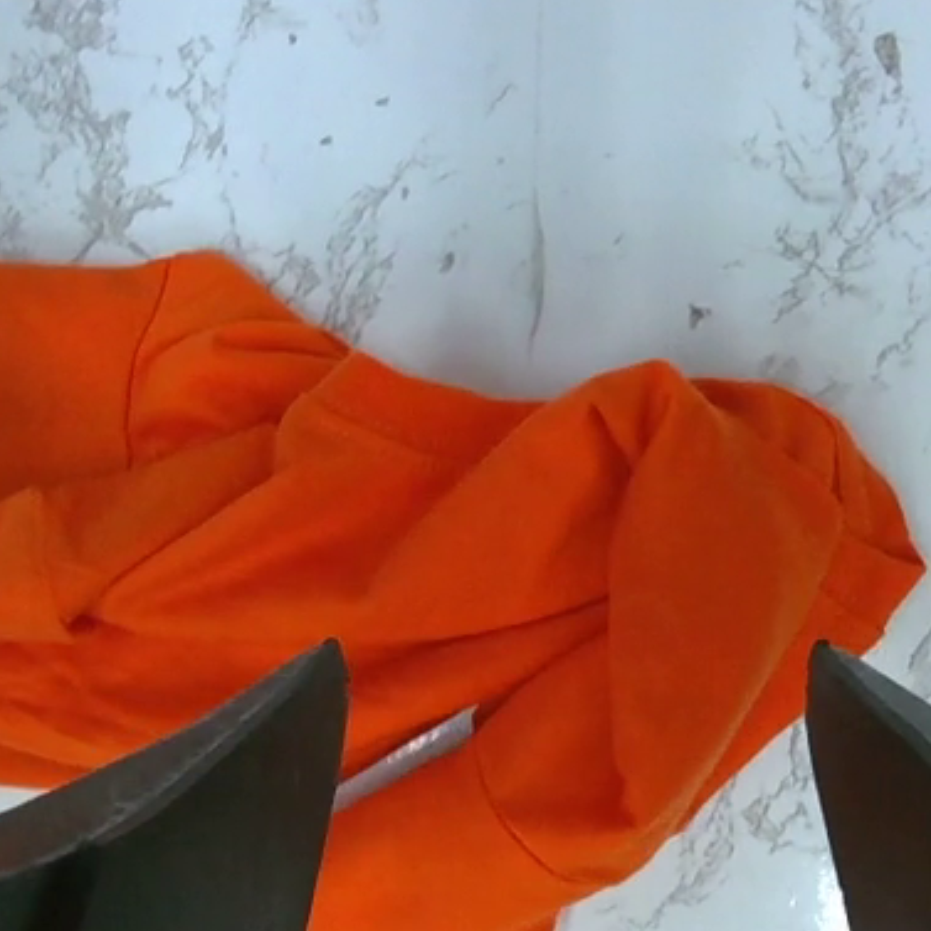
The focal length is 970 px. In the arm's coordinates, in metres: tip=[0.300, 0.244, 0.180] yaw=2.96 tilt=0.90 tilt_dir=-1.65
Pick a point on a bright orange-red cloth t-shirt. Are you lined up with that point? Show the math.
Bright orange-red cloth t-shirt: at (100, 492)
Spot straight below the gripper: (630, 629)
Gap right in the picture ~ -0.160 m
Gap up in the picture ~ 0.040 m
Picture right, in the arm's axes = (cos(yaw), sin(yaw)) = (cos(2.96), sin(2.96)) = (-0.984, 0.181)
Picture up, in the arm's axes = (-sin(yaw), cos(yaw)) = (-0.181, -0.984)
Move = gap right * picture right + gap up * picture up = -0.160 * (-0.984, 0.181) + 0.040 * (-0.181, -0.984) = (0.150, -0.068) m
Target = tip + move = (0.300, 0.244) + (0.150, -0.068) = (0.450, 0.176) m
Distance to move = sqrt(0.150**2 + (-0.068)**2) = 0.165 m
Lined up (within 0.02 m)? 0.165 >= 0.02, so no
